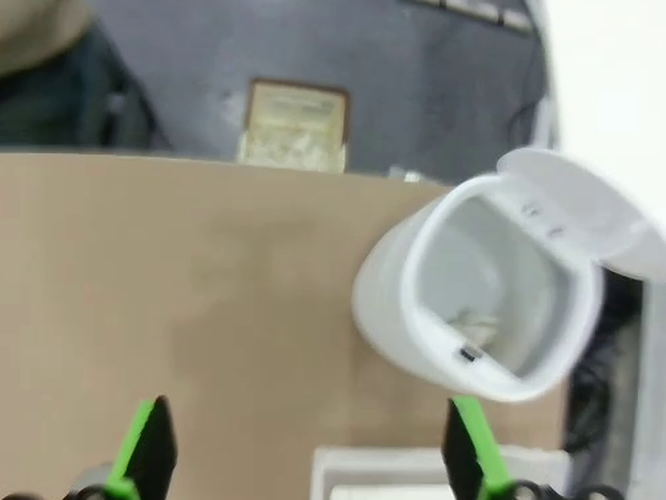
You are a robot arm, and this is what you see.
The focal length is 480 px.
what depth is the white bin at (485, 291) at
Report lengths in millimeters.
Approximately 422 mm
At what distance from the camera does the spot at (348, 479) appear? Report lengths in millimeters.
Approximately 378 mm
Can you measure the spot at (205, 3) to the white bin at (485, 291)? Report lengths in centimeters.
Approximately 134.6 cm
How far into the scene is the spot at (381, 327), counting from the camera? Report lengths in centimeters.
Approximately 33.3 cm
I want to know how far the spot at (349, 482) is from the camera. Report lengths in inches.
Approximately 14.9 in
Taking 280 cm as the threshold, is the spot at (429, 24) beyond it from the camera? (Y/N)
N
